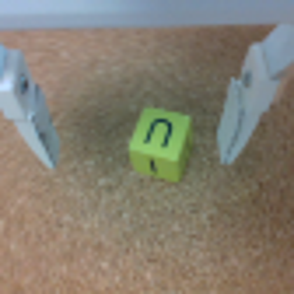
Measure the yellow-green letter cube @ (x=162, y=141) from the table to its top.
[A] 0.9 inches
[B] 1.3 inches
B
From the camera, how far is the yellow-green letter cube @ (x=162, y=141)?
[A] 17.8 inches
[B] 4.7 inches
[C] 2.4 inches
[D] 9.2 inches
D
